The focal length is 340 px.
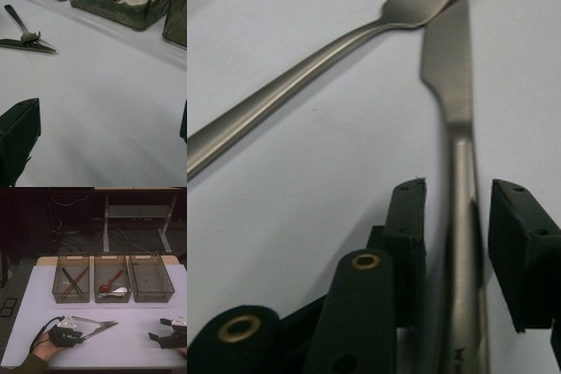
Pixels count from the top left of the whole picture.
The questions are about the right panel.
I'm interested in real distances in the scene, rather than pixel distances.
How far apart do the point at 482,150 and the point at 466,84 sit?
30mm

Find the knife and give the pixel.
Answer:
[457, 117]

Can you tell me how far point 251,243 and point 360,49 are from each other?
0.286 ft

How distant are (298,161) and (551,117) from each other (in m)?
0.100

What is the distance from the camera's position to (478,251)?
9.1 centimetres

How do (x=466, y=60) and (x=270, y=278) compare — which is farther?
(x=466, y=60)

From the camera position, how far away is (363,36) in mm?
146

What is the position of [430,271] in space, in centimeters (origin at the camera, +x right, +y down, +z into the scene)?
(1.7, 2.5, 9.7)

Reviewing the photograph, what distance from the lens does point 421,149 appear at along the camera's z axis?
124 mm

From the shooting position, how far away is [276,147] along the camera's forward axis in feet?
0.408

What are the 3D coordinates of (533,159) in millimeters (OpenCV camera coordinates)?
(61, -10, 121)

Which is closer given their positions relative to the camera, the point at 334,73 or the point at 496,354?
the point at 496,354

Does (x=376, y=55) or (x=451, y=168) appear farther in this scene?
(x=376, y=55)

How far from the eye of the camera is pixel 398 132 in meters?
0.126

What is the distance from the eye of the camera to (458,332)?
0.080 metres

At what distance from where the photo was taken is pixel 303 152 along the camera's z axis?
124mm

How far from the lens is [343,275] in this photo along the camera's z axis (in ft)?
0.214

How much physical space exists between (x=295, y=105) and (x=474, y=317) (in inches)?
3.78

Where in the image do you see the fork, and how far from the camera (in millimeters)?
[254, 100], 129 millimeters
